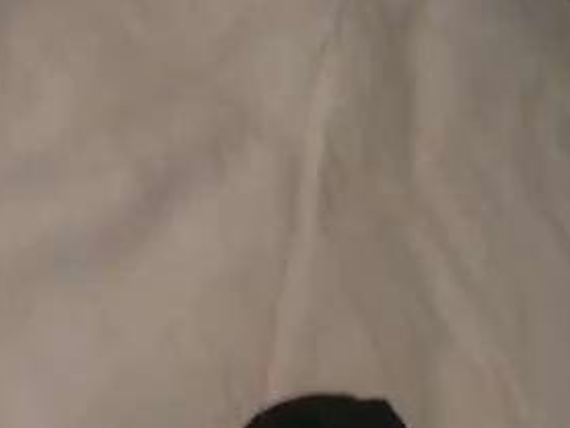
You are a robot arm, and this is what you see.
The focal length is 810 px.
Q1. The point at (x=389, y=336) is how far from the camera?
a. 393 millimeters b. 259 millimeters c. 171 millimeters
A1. a

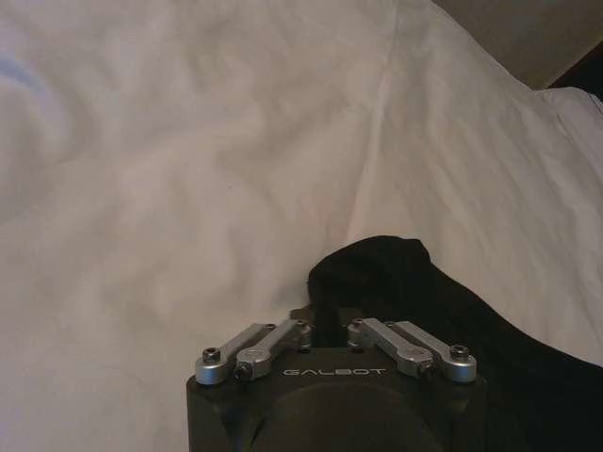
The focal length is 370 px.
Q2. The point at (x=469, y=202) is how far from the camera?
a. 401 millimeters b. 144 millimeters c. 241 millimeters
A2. a

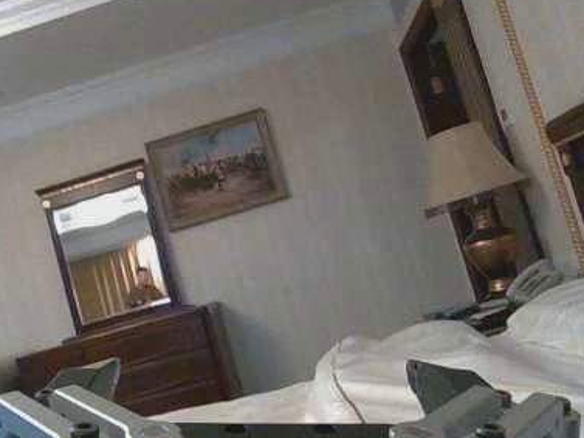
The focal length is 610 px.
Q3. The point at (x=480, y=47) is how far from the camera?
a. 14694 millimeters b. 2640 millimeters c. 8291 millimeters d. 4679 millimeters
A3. b

